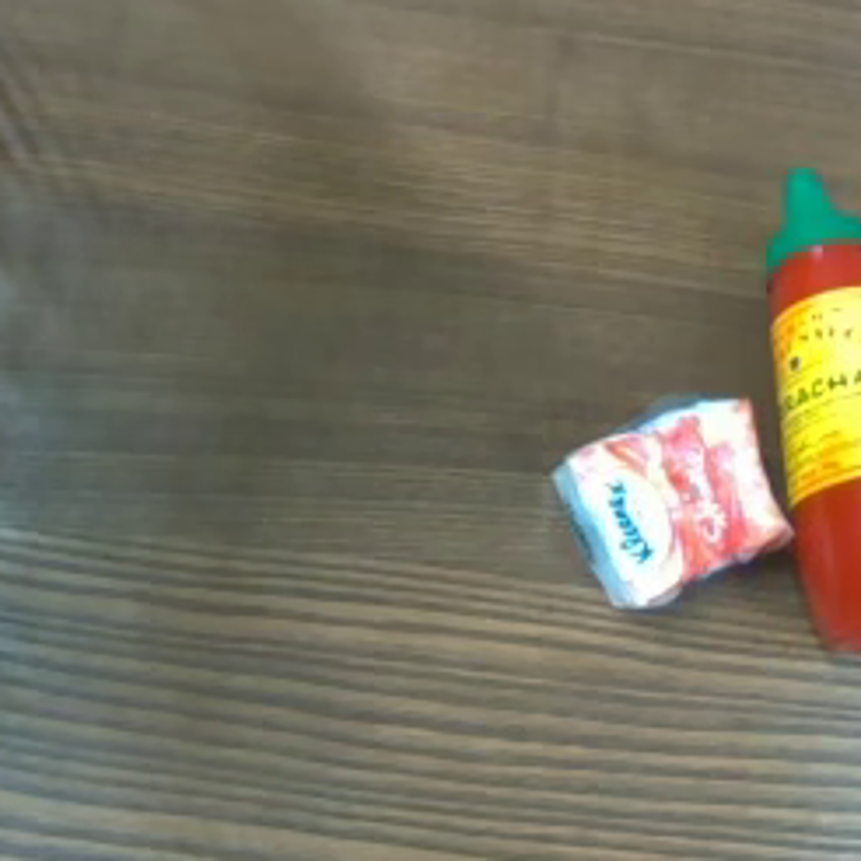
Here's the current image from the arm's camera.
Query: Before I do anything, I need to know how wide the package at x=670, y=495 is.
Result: Roughly 66 mm.
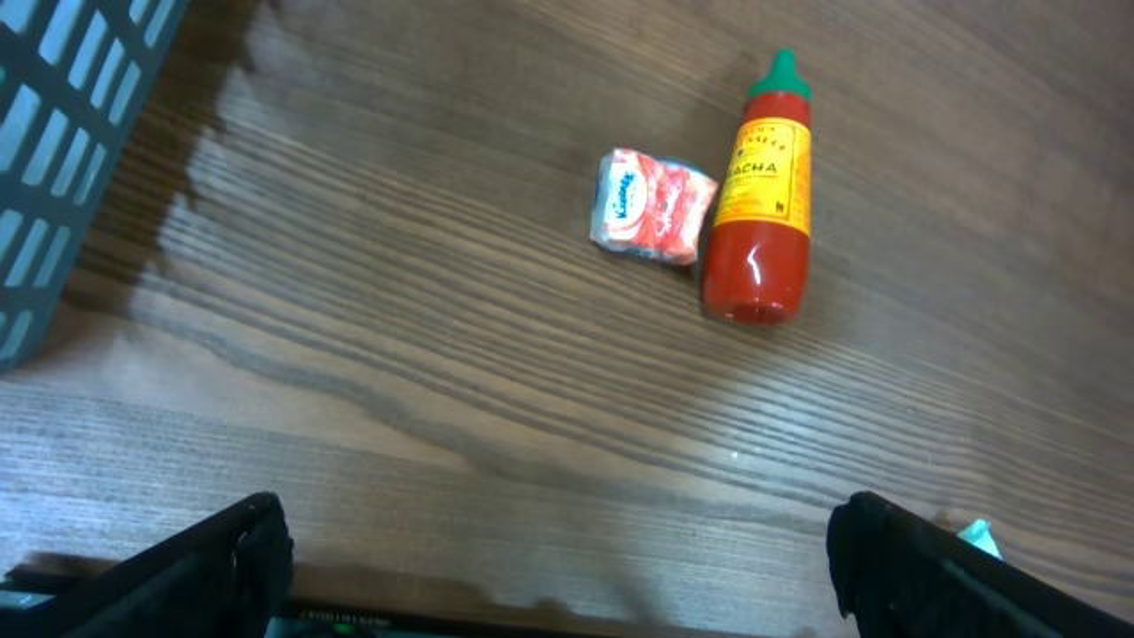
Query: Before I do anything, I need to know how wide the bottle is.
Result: Roughly 49 mm.
